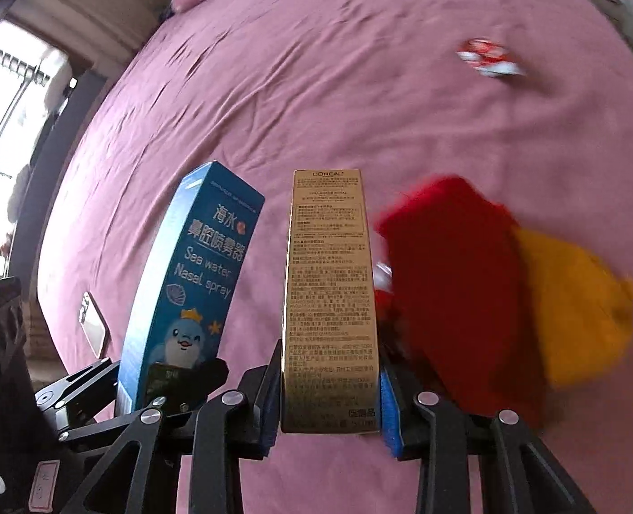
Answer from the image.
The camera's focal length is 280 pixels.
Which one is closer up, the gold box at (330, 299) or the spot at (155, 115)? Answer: the gold box at (330, 299)
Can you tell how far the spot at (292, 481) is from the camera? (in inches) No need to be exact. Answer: ~8 in
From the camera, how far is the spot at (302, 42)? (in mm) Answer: ~365 mm
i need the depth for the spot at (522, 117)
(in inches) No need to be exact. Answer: ~8 in
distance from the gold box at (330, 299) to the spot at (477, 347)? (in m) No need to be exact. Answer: ~0.11 m
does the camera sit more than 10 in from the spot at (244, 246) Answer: no
